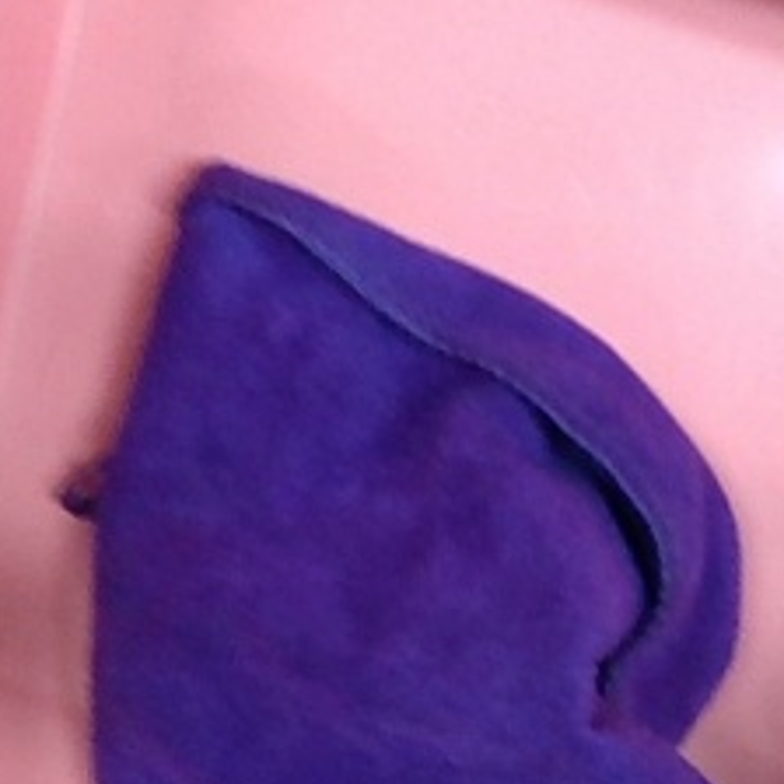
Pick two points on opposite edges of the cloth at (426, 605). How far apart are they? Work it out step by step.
Real size: about 13.4 cm
Edges: (91, 636), (739, 577)
Size in pixels = sqrt((739 - 91)^2 + (636 - 577)^2) = 651 px
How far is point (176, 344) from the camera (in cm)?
27.2
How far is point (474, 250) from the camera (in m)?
0.280
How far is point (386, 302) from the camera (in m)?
0.265
